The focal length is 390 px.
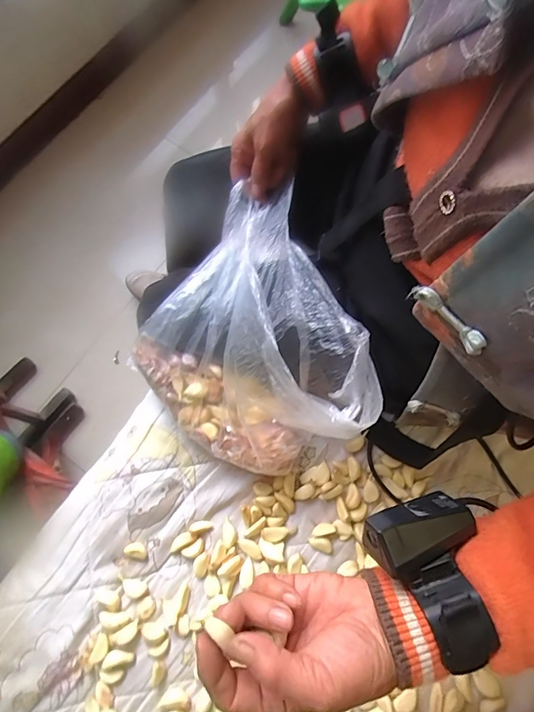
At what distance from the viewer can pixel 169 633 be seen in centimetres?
41.1

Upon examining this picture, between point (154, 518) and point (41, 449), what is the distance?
0.562 metres

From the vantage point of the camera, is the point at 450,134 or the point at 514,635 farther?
the point at 514,635

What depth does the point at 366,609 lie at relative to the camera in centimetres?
25.1

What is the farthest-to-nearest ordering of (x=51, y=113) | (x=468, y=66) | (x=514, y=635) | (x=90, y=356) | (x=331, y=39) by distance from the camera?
1. (x=51, y=113)
2. (x=90, y=356)
3. (x=331, y=39)
4. (x=514, y=635)
5. (x=468, y=66)

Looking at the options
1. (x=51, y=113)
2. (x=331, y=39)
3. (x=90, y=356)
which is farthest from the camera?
(x=51, y=113)

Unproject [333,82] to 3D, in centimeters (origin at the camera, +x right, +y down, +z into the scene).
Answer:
(6.3, -26.3, 35.9)

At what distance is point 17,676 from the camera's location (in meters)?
0.401

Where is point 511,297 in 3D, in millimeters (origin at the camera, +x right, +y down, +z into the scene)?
(109, -26, 174)

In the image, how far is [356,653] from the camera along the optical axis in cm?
22.8

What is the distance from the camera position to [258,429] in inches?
16.25

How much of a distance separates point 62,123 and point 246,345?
1239 millimetres

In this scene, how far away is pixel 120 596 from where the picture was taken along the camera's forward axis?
41.8cm

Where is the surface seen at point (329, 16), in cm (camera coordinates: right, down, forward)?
(5.6, -30.5, 33.3)

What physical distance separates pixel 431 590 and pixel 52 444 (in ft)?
2.755

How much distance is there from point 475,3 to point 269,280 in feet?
0.871

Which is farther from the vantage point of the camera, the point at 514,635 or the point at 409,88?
the point at 514,635

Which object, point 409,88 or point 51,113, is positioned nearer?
point 409,88

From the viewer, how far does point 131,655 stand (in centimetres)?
40.8

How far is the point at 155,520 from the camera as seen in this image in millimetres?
434

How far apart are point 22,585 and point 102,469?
5.42 inches

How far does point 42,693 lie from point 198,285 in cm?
43.9

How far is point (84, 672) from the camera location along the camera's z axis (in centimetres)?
40.7
